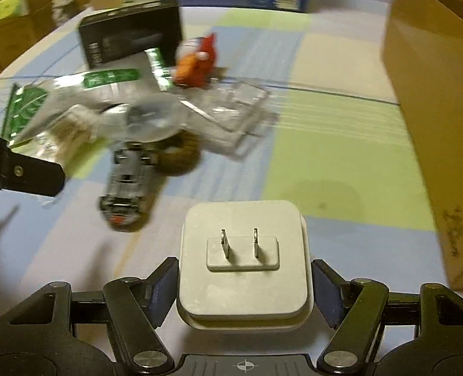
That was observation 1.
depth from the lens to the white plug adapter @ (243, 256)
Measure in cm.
12.2 cm

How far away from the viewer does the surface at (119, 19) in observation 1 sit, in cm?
32.7 cm

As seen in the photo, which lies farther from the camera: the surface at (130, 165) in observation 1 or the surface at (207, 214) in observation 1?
The surface at (130, 165) in observation 1

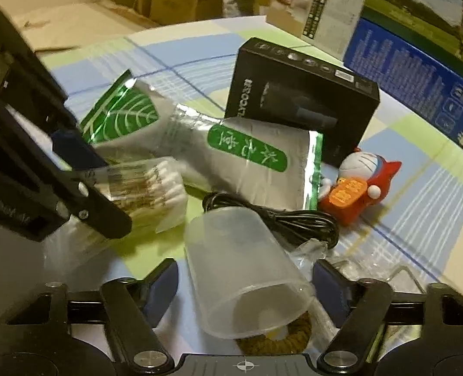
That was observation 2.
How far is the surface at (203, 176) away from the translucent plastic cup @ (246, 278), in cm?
11.8 cm

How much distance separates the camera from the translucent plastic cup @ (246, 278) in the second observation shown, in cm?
12.1 cm

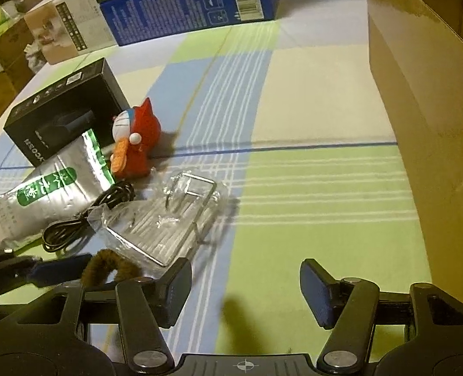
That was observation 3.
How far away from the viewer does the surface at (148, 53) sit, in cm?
46.1 cm

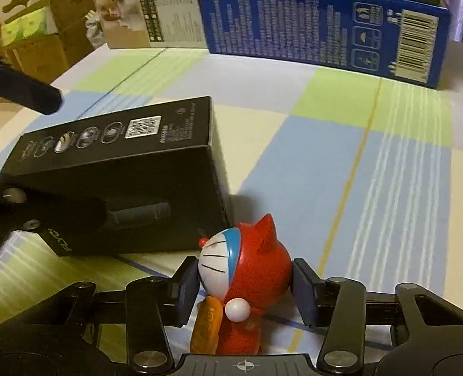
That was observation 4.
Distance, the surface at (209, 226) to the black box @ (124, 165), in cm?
5.7 cm

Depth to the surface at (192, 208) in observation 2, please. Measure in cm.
22.7 cm

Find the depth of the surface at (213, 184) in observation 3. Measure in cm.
22.4 cm

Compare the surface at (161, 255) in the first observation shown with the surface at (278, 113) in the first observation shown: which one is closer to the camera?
The surface at (161, 255) in the first observation shown

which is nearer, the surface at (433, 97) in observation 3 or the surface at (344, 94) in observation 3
The surface at (433, 97) in observation 3

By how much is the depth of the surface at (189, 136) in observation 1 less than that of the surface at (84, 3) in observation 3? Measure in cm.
20.0 cm

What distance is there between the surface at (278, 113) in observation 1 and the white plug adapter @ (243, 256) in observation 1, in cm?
21.2 cm

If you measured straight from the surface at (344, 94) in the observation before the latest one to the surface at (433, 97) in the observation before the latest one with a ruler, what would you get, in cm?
16.3 cm

